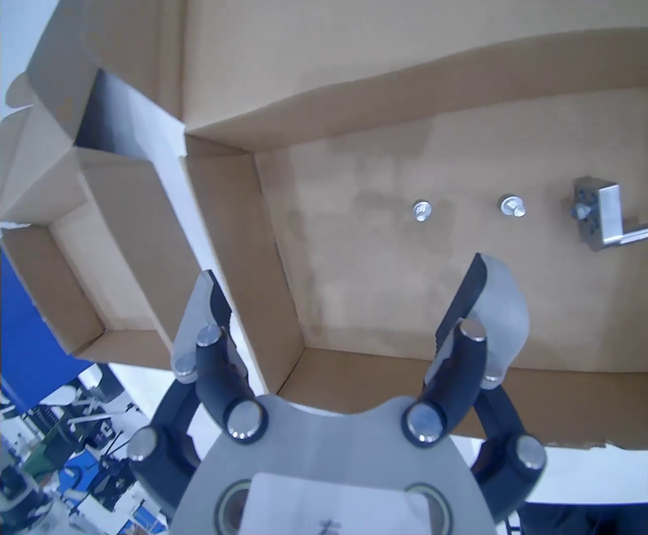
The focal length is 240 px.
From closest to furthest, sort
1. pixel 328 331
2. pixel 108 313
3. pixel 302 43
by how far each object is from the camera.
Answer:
pixel 302 43
pixel 328 331
pixel 108 313

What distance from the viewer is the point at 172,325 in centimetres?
23.0

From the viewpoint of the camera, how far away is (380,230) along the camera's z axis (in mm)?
188

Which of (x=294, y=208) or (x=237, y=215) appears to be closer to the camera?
(x=237, y=215)

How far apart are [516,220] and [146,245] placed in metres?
0.300

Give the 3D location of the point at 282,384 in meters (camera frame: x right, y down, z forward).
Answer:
(-0.046, 0.117, 0.218)

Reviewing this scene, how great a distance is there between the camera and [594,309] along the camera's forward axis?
16.2 cm

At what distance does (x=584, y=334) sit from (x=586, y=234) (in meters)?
0.079

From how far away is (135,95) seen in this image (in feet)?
0.694

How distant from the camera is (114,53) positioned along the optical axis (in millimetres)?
101

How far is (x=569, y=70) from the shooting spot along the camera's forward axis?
10.3cm

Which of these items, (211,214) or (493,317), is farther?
(211,214)

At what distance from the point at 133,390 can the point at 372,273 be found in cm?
59.7

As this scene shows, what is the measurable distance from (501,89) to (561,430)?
21.4cm

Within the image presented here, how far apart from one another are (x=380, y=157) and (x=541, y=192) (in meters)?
0.102

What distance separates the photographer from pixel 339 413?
19.1 centimetres

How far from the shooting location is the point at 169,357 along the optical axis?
27.2 centimetres

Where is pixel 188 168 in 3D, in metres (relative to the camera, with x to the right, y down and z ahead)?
(-0.086, -0.052, 0.138)

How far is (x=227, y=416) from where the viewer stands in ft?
0.200

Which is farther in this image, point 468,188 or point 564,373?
point 564,373

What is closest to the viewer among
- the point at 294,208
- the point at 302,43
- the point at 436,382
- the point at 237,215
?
the point at 436,382

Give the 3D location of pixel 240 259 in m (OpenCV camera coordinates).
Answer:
(-0.068, 0.002, 0.177)

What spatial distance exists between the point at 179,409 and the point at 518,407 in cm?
21.7
